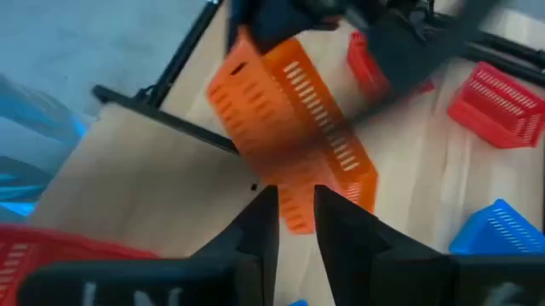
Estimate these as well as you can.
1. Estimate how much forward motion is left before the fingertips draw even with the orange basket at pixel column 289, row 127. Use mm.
around 82 mm
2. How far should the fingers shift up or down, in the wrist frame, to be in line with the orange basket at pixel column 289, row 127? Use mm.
up by 6 mm
